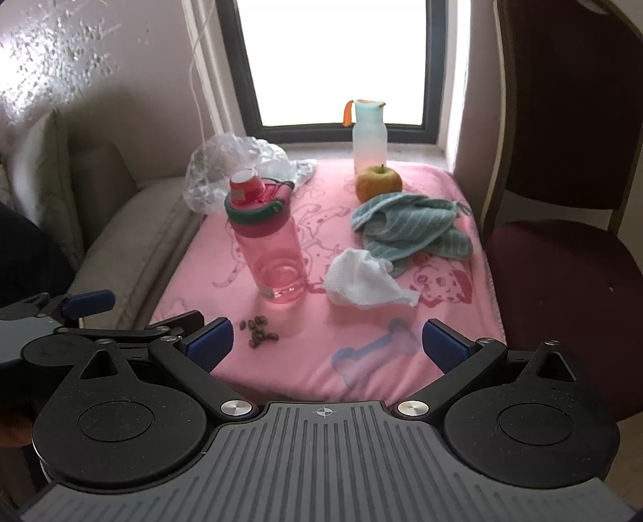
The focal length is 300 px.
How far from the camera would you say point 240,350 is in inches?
14.32

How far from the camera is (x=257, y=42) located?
0.602 meters

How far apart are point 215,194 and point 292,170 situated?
0.526ft

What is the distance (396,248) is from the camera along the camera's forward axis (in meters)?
0.423

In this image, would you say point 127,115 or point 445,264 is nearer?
point 445,264

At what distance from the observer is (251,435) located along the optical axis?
48 millimetres

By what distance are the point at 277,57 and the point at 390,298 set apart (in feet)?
2.131

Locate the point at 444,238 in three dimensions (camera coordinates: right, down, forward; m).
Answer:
(0.176, -0.030, 0.432)

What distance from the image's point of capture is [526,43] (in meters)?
0.300

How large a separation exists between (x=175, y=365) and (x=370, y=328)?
322 millimetres

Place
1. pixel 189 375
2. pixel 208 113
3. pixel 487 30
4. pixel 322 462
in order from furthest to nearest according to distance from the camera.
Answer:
pixel 208 113, pixel 487 30, pixel 189 375, pixel 322 462

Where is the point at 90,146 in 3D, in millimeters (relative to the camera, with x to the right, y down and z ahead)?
(-748, -350, 672)

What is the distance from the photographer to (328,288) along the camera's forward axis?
38.0 centimetres

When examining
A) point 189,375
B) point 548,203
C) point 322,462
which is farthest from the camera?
point 548,203

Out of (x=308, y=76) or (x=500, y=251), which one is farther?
(x=308, y=76)

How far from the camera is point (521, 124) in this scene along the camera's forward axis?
38.3 centimetres

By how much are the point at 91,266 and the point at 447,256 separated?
0.677 meters

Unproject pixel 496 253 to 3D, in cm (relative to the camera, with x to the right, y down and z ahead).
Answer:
(28.0, -0.8, 44.6)

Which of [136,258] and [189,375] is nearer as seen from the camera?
[189,375]

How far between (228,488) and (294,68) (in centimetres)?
79.8

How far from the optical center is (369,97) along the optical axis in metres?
0.658

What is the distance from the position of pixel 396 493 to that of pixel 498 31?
54.8cm

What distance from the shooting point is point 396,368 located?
328 millimetres
